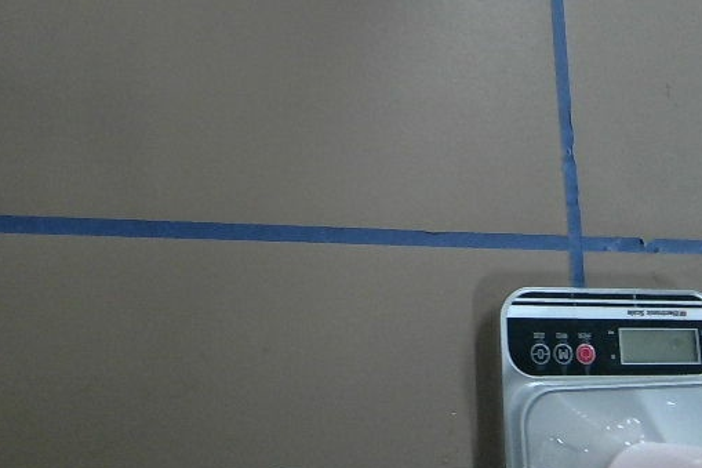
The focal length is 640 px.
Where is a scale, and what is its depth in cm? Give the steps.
Location: (611, 369)
Edge pixels: (622, 289), (627, 448)
Apparent size = sqrt((627 - 622)^2 + (448 - 289)^2) = 159 px
True size: about 9.1 cm
Distance = focal length * true size / apparent size = 640 * 9.1 / 159 = 36.6 cm
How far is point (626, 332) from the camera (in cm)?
39.3
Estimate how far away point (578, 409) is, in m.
0.36
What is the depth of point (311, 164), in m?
0.40
